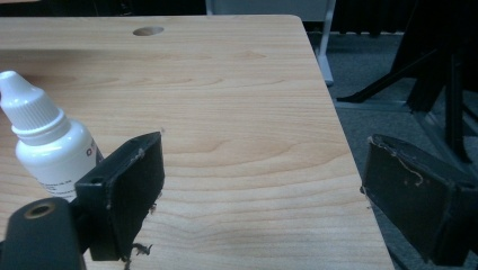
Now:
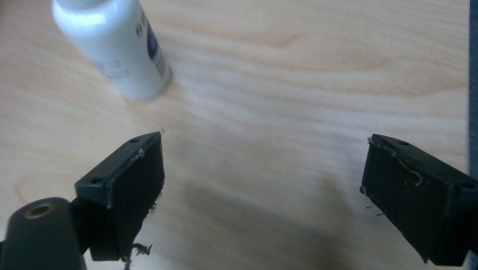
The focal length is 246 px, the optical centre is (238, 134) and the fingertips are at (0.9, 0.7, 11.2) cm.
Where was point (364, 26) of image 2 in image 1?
[269, 127]
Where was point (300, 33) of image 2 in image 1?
[224, 140]
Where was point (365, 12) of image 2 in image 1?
[268, 119]
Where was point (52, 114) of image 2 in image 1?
out of view
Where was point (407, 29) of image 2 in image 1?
[299, 124]
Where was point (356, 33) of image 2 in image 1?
[265, 132]
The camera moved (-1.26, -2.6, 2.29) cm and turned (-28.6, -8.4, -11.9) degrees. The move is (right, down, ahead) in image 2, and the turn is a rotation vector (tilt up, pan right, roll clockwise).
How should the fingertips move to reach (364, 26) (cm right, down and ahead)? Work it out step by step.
Same point in image 1: (269, 127)
Lens distortion: small
With the camera's turn undone = (269, 127) rotated by (28.6, 8.4, 11.9) degrees = (330, 2)
Parallax in x = 330 - 364 = -34 px
Pixels from centre = 330 - 238 = 92 px
Depth = (focal length × move right - pixels from centre × move ahead) / parallax = (246 × (-1.26) - 92 × 2.29) / (-34) = (-309.96 - 210.68) / (-34) = -520.64 / (-34) = 15.3 cm
Right of the camera = (x - centre x) × depth / focal length = (364 - 238) × 15.3 / 246 = 7.8 cm
Down from the camera = (y - centre y) × depth / focal length = (26 - 134) × 15.3 / 246 = -6.7 cm
From the fingertips = (right, down, depth) - fingertips = (7.8, -6.7, 15.3) - (0.9, 0.7, 11.2) = (6.9, -7.4, 4.1) cm
Between the fingers? no
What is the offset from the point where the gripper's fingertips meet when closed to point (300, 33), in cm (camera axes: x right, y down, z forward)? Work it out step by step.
Same point in image 1: (224, 140)
Lens distortion: small
With the camera's turn undone = (224, 140) rotated by (28.6, 8.4, 11.9) degrees = (274, 9)
Parallax in x = 274 - 300 = -26 px
Pixels from centre = 274 - 238 = 36 px
Depth = (focal length × move right - pixels from centre × move ahead) / parallax = (246 × (-1.26) - 36 × 2.29) / (-26) = (-309.96 - 82.44) / (-26) = -392.4 / (-26) = 15.1 cm
Right of the camera = (x - centre x) × depth / focal length = (300 - 238) × 15.1 / 246 = 3.8 cm
Down from the camera = (y - centre y) × depth / focal length = (33 - 134) × 15.1 / 246 = -6.2 cm
From the fingertips = (right, down, depth) - fingertips = (3.8, -6.2, 15.1) - (0.9, 0.7, 11.2) = (2.9, -6.9, 3.9) cm
Between the fingers? no
